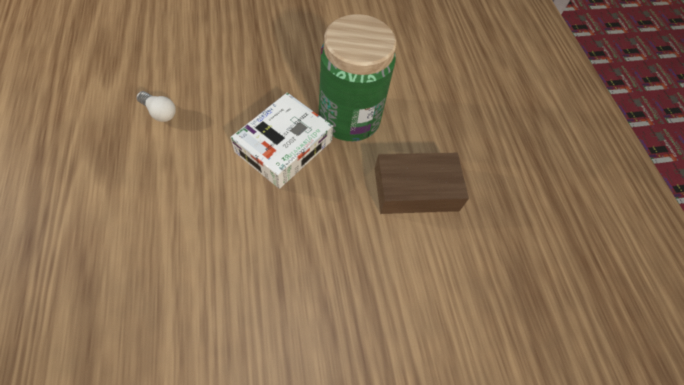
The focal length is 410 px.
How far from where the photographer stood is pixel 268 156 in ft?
1.359

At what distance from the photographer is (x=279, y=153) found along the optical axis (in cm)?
41.7

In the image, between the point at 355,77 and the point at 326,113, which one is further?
the point at 326,113

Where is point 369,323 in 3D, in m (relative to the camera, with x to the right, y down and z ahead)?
(0.025, 0.118, 0.372)

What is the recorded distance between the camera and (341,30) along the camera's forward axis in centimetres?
38.1

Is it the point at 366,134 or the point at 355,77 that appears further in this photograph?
the point at 366,134

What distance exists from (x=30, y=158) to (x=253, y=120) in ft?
0.764

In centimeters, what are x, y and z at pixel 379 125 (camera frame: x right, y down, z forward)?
(4.2, -7.5, 46.7)

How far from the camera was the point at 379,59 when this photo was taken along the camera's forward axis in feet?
1.204

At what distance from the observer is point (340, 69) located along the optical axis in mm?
375

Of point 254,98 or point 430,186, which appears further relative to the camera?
point 254,98

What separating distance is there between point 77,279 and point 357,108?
303 millimetres

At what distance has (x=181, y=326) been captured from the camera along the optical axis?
0.359 metres

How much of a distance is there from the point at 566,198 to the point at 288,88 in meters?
0.339

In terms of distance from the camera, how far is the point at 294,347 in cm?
35.8

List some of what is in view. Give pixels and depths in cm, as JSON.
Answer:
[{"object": "box", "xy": [282, 139], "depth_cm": 42.6}, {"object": "block", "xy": [420, 182], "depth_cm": 41.3}, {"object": "jar", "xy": [356, 75], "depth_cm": 37.7}, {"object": "bulb", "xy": [157, 106], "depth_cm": 43.9}]

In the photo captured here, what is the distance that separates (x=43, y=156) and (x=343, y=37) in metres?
0.332

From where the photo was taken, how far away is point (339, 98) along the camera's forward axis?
0.404 meters
